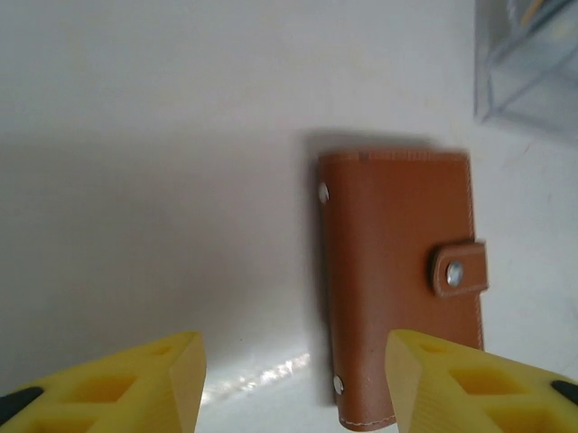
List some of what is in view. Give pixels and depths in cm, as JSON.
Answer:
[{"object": "card holder", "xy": [389, 297], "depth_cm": 13.7}]

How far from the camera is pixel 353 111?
0.156m

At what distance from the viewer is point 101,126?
0.373ft

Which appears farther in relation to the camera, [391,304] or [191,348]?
[391,304]

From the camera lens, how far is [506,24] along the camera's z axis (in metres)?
0.193

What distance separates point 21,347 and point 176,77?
0.321ft

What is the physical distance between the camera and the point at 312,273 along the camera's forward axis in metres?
0.144

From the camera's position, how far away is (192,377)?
83 millimetres

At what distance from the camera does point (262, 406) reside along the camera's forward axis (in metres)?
0.133

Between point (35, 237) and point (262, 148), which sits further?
point (262, 148)

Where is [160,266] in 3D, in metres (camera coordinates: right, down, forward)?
(-0.044, 0.017, 0.119)

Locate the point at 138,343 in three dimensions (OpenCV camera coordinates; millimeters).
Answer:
(-49, 42, 116)

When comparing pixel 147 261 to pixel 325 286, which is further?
pixel 325 286

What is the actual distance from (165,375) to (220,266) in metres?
0.062

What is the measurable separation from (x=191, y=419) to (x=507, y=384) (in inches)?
2.68

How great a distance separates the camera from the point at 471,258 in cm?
15.3

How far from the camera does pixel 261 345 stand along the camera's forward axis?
13.4 cm

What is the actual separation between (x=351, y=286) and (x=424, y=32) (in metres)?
0.134
